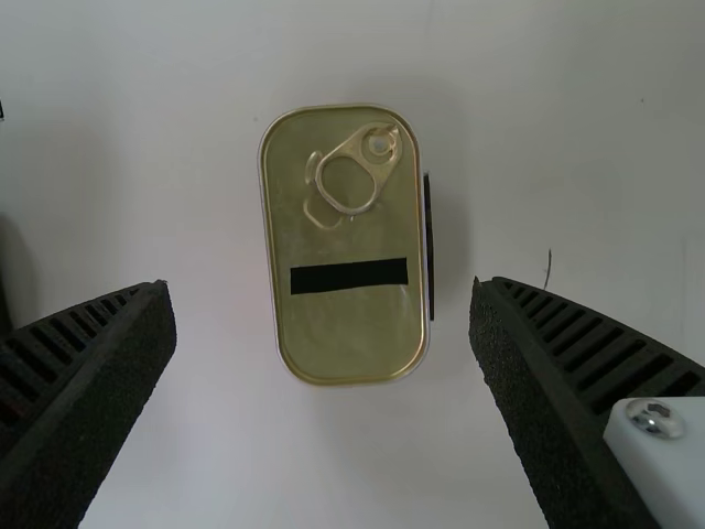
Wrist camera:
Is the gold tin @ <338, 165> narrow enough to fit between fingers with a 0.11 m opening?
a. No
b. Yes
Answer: b.
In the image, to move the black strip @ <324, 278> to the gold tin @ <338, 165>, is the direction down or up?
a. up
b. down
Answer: a.
